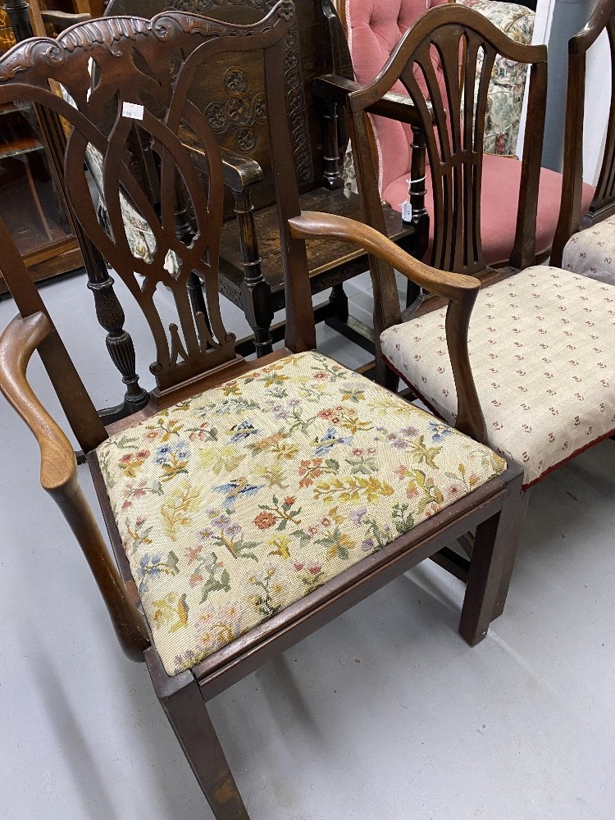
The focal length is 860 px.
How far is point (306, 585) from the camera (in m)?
1.103
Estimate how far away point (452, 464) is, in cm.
121.0
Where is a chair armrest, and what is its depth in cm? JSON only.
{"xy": [425, 280], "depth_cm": 123.4}
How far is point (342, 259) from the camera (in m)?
1.787
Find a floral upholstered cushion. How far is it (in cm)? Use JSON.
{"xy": [271, 494], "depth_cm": 117.1}
